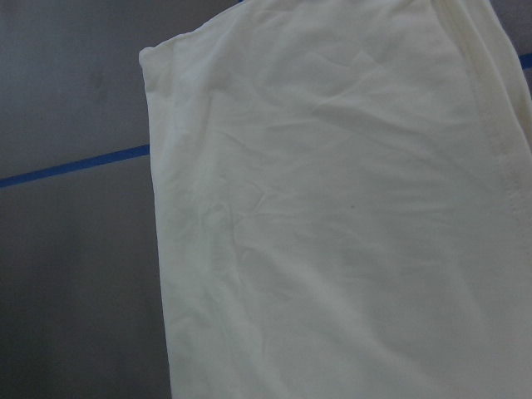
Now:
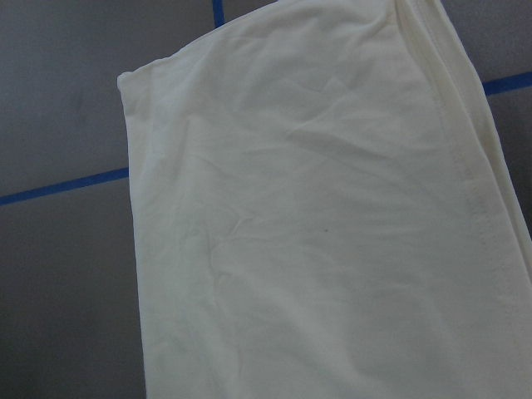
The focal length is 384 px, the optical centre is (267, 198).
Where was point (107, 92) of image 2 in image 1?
[128, 68]
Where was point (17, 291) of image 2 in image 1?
[36, 267]
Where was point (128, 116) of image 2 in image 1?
[149, 92]
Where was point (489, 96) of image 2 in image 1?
[524, 69]
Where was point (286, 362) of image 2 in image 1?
[310, 337]
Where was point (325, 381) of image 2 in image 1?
[350, 356]
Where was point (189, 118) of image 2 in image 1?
[211, 94]
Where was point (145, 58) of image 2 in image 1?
[167, 34]
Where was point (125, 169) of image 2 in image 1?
[145, 146]
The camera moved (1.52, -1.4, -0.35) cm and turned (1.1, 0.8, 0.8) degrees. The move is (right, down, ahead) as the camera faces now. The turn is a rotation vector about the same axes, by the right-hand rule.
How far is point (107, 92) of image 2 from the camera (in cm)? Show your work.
Same point in image 1: (128, 68)
Lens distortion: small
Without the rotation = (128, 68) rotated by (-1.1, -0.8, -0.8) degrees = (121, 77)
Disparity in y = 77 - 92 = -15 px
Pixels from centre = 77 - 198 = -121 px
Depth = (focal length × move down - pixels from centre × move ahead) / disparity = (384 × (-1.4) - (-121) × (-0.35)) / (-15) = (-537.6 - 42.35) / (-15) = -579.95 / (-15) = 38.7 cm
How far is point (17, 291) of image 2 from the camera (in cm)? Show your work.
Same point in image 1: (36, 267)
Lens distortion: small
Without the rotation = (36, 267) rotated by (-1.1, -0.8, -0.8) degrees = (29, 279)
Disparity in x = 29 - 17 = 12 px
Pixels from centre = 29 - 267 = -238 px
Depth = (focal length × move right - pixels from centre × move ahead) / disparity = (384 × 1.52 - (-238) × (-0.35)) / 12 = (583.68 - 83.3) / 12 = 500.38 / 12 = 41.7 cm
